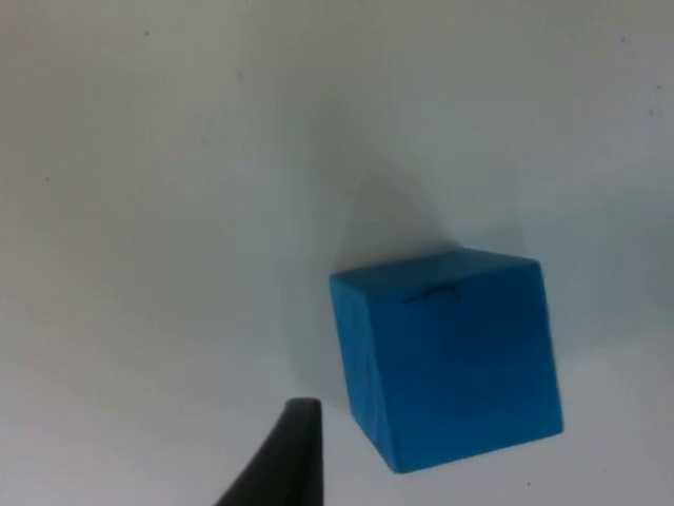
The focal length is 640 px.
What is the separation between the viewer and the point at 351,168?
0.210m

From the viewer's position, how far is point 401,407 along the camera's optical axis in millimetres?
168

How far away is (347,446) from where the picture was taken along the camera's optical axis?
0.215 meters

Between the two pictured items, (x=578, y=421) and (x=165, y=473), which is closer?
(x=165, y=473)

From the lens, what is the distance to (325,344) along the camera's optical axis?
211 mm

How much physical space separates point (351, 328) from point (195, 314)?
5.0cm

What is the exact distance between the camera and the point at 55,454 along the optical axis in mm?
196

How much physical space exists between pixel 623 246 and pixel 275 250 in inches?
4.88

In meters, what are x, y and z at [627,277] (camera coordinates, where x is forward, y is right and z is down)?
(0.232, 0.102, 0.005)

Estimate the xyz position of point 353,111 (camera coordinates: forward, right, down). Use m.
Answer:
(0.209, 0.004, -0.050)

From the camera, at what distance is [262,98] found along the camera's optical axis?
20.3 cm

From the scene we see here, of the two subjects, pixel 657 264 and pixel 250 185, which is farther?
pixel 657 264

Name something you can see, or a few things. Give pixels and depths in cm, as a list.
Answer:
- blue cube (447, 357): 16.9 cm

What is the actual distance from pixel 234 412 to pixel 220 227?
5.9 centimetres

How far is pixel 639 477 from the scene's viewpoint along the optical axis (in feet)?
0.782

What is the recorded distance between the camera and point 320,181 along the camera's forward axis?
0.682ft

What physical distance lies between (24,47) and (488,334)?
0.155m
